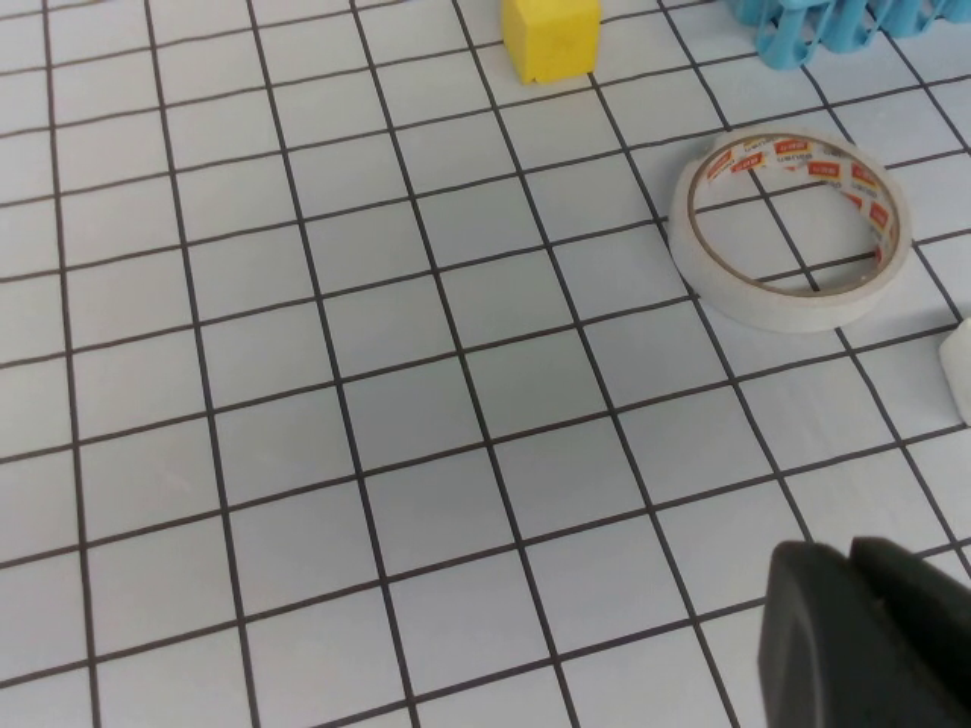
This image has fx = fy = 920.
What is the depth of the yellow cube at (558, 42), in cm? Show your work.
Physical size: about 4.7 cm
Opposite edges: (504, 42), (598, 42)
Size in the image = 598 - 504 = 94 px
Distance = focal length * physical size / size in the image = 920 * 4.7 / 94 = 46.0 cm
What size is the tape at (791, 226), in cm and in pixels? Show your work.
Physical size: about 9.6 cm
Opposite edges: (669, 230), (909, 230)
Size in the image = 909 - 669 = 240 px
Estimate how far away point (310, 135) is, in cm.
44.2
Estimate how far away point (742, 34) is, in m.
0.478
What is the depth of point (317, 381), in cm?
37.3
